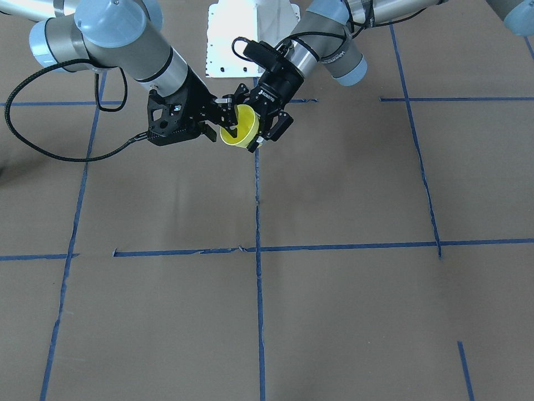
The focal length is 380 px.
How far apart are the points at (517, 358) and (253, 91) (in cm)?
75.0
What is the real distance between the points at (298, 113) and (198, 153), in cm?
27.7
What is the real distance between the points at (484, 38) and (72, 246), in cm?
122.9
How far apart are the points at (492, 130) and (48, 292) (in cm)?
110.6
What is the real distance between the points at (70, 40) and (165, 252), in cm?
44.7
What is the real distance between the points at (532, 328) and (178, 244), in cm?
76.0
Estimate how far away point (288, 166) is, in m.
0.922
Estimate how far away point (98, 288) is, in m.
0.784
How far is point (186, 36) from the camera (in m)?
1.076
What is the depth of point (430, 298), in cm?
80.8
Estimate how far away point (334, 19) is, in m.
0.721
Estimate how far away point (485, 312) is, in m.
0.804
